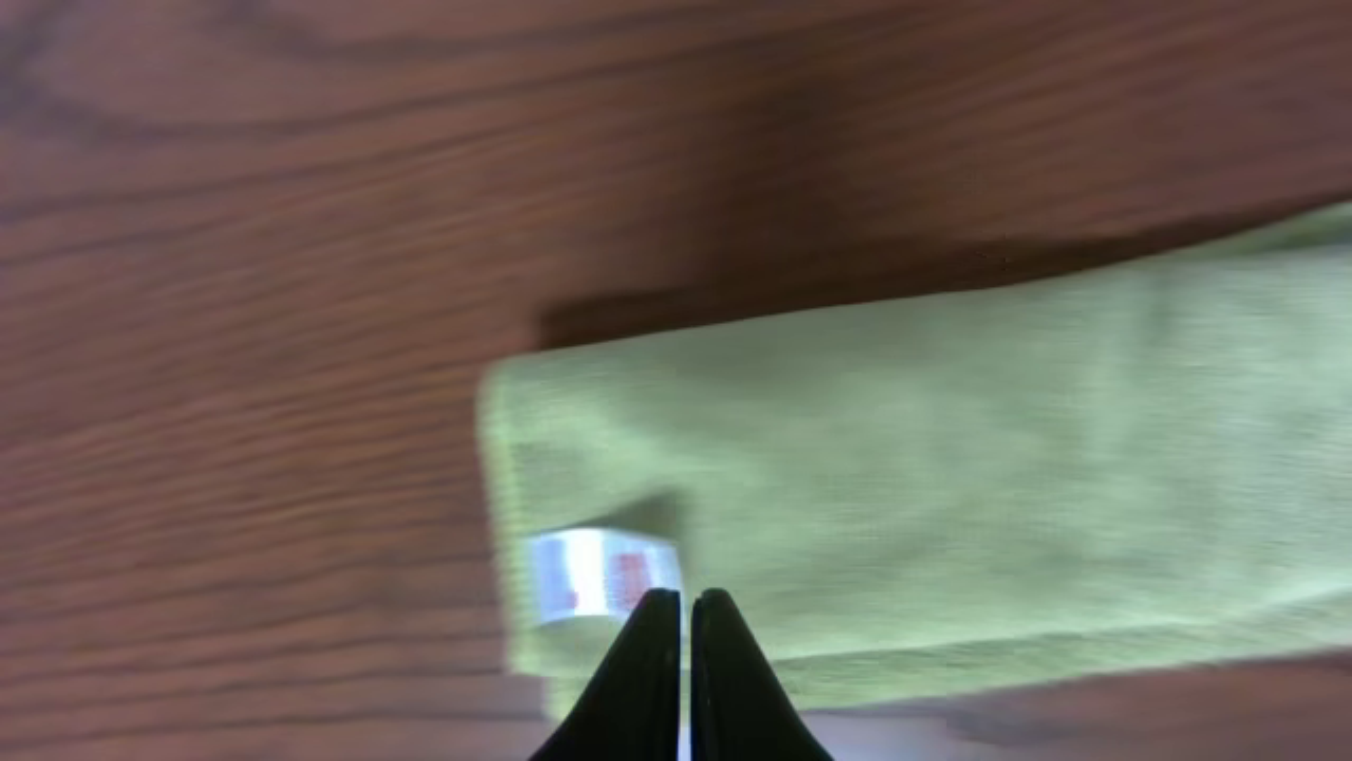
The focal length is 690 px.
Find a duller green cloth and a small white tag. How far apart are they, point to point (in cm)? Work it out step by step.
Duller green cloth: at (1002, 487), depth: about 15.0 cm
Small white tag: at (598, 567), depth: about 15.8 cm
Gap in the image plane: about 9.2 cm
Depth gap = 15.8 - 15.0 = 0.8 cm
Straight-line distance = sqrt(gap in the image plane^2 + depth gap^2) = sqrt(9.2^2 + 0.8^2) = 9.2 cm
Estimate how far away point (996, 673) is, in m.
0.16
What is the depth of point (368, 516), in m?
0.20
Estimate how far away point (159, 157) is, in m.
0.21
